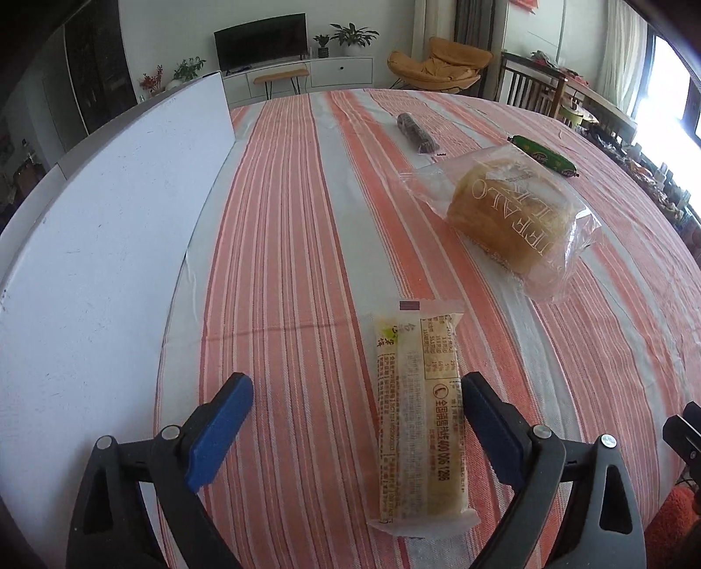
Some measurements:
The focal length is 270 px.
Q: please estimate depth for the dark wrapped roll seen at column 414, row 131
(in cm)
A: Approx. 24.5 centimeters.
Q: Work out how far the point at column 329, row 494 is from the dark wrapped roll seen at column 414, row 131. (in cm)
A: Approx. 31.4 centimeters.
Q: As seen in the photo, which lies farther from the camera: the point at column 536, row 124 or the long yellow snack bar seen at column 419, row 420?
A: The point at column 536, row 124.
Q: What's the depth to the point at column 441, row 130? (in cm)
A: Approx. 28.1 centimeters.
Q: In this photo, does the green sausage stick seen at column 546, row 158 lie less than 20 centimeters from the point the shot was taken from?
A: No.
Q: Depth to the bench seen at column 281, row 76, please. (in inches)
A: Approx. 66.0 inches.
